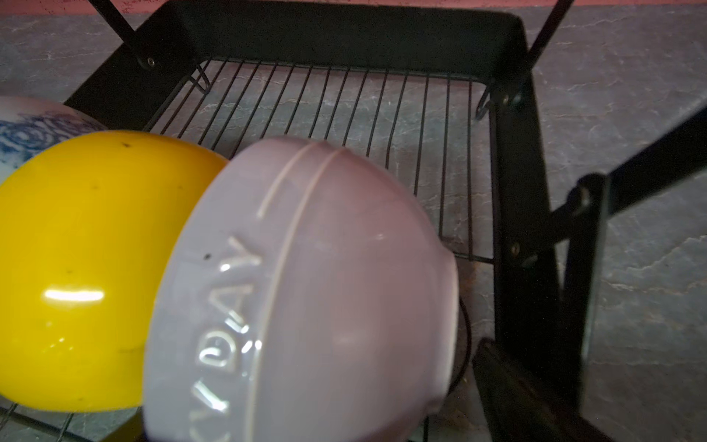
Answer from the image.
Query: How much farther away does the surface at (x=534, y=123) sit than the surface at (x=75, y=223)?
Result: 6.0 cm.
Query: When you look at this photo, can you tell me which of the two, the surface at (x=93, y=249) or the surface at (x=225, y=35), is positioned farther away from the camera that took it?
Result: The surface at (x=225, y=35).
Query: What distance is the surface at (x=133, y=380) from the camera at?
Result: 7.7 cm.
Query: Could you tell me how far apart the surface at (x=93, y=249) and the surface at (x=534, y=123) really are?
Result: 18.6 cm.
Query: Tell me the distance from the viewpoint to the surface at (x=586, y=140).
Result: 20.4 cm.
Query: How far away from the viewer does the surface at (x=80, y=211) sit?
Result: 7.1 cm.
